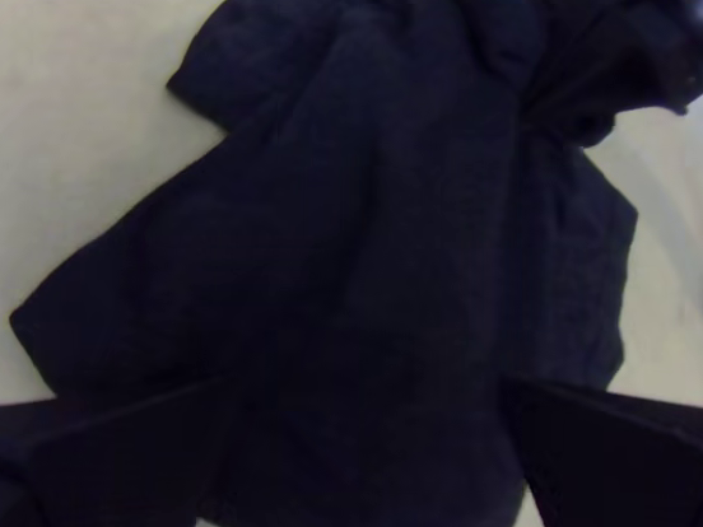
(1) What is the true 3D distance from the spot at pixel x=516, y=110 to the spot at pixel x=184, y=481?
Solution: 19.1 cm.
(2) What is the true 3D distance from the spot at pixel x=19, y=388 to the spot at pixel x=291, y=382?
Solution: 8.9 cm.
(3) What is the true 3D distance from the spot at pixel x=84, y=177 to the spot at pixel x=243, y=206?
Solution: 6.2 cm.
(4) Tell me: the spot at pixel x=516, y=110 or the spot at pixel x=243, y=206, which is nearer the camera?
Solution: The spot at pixel x=243, y=206.
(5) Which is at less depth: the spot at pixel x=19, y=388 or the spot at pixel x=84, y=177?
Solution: The spot at pixel x=19, y=388.
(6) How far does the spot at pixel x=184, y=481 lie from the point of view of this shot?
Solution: 7.4 cm.
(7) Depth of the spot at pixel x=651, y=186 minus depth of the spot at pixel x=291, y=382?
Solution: 20.5 cm.
